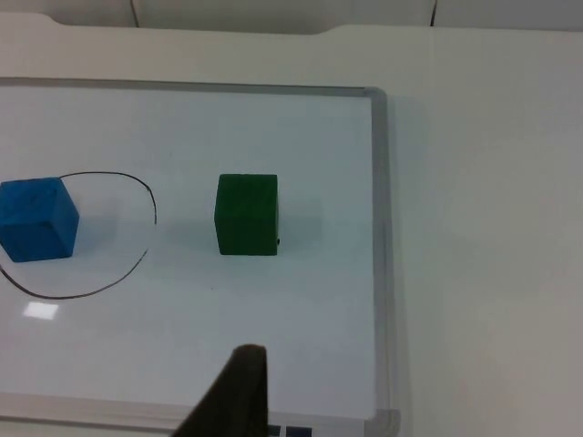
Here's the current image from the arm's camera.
Operator: Roughly how far is point (157, 335) from point (87, 364) in the actual scene? Roughly is fine.
Robot: 5 centimeters
Operator: distance from camera to point (562, 63)? Roughly is fine.
Robot: 65 centimeters
Operator: How far back from the lens is point (87, 364)? Roughly is fine.
Robot: 41 centimeters
Operator: Depth of point (572, 182) from the viewer? Roughly is fine.
Robot: 52 centimeters
